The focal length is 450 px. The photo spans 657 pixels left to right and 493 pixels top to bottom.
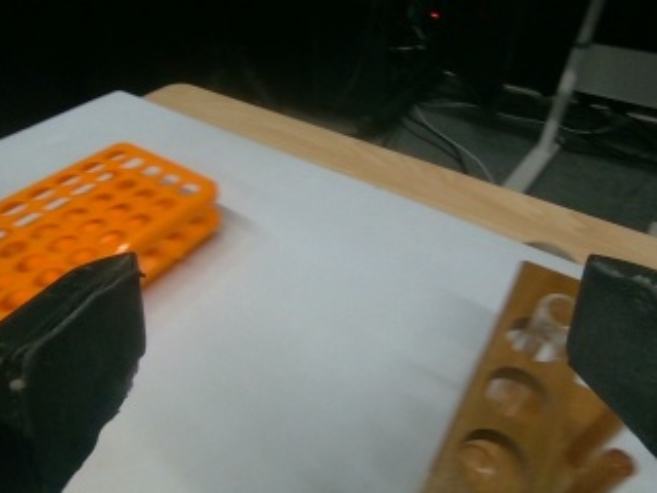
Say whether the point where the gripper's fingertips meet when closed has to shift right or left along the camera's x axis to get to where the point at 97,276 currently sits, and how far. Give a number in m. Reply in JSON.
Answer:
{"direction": "left", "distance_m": 0.043}

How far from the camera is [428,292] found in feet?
1.049

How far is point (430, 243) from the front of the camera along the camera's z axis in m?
0.359

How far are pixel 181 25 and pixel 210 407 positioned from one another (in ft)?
4.880

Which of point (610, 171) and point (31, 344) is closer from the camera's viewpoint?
point (31, 344)

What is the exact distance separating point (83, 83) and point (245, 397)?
119.5 cm

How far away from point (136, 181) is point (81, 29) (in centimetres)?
103.2

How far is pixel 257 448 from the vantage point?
0.237 m

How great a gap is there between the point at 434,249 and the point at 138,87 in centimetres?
128.1

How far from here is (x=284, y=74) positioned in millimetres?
1561

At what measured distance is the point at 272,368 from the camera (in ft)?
0.898

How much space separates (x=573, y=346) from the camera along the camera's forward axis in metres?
0.086

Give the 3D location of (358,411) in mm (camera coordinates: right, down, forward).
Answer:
(17, 94, 253)

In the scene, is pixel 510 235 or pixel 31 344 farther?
pixel 510 235

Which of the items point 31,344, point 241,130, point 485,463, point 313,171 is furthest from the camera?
point 241,130

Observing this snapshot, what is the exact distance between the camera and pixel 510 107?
193.4 cm

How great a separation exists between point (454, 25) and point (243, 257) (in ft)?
6.300

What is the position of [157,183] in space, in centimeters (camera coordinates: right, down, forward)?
(-13.2, -4.8, 33.8)

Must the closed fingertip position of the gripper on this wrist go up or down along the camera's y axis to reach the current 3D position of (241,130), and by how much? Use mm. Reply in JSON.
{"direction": "up", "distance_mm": 147}

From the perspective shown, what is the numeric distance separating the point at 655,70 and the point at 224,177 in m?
1.443

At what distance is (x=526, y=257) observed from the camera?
34.8 centimetres

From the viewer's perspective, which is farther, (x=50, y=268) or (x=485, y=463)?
(x=50, y=268)

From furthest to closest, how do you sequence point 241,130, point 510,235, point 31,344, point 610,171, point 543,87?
point 543,87 > point 610,171 > point 241,130 > point 510,235 > point 31,344

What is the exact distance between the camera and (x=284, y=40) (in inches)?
58.46

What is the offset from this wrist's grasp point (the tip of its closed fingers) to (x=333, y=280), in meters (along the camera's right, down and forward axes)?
(0.000, 0.019, 0.216)

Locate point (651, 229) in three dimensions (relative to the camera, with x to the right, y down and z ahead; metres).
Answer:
(0.949, -0.051, 1.343)

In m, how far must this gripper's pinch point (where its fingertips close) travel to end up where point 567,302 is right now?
0.104
